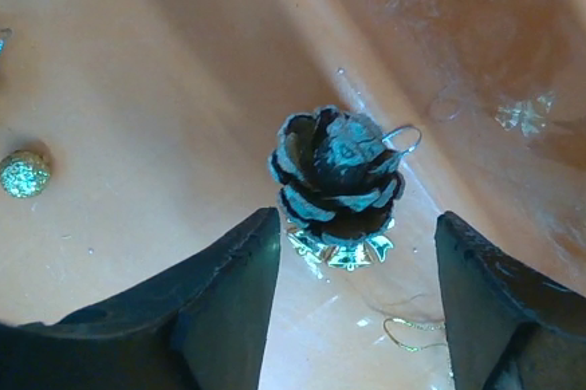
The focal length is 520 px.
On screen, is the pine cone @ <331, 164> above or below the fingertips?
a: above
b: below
a: above

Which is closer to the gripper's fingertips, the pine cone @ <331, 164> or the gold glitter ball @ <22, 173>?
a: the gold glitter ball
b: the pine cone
b: the pine cone

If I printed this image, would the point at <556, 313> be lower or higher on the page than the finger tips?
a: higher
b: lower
b: lower

